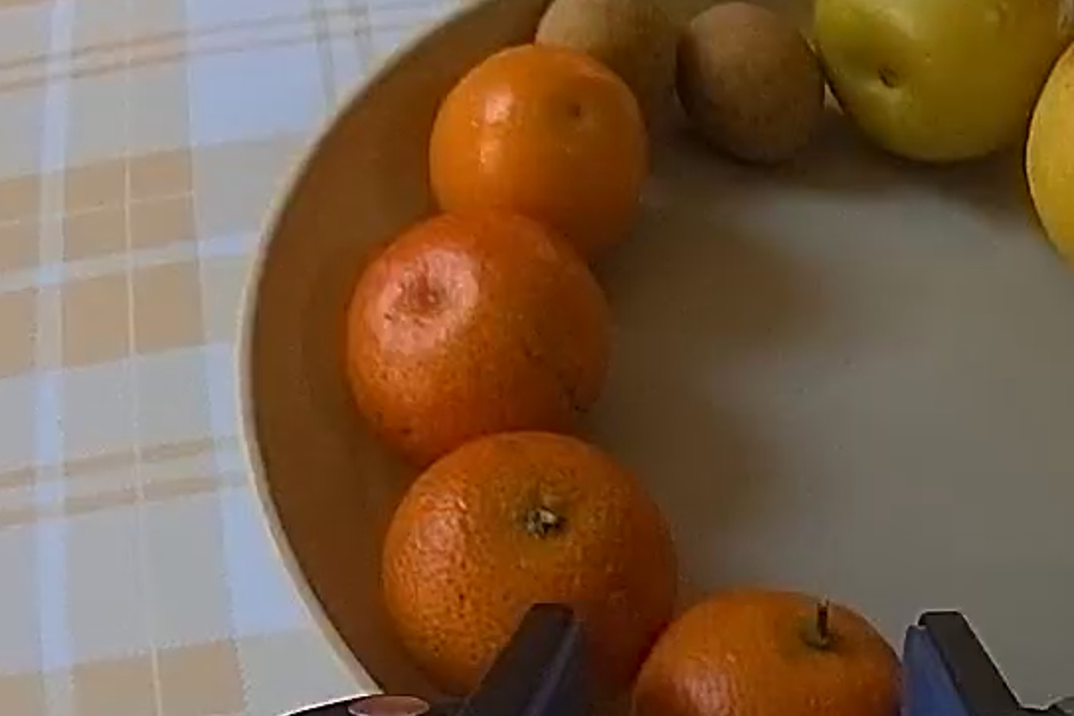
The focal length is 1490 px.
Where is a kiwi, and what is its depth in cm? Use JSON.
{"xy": [746, 74], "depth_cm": 25.6}
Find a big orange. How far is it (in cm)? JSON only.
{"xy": [505, 529], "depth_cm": 17.6}
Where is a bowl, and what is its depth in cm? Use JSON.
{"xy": [867, 394], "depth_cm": 23.4}
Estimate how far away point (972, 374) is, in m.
0.24
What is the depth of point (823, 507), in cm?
21.8
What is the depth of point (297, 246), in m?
0.21
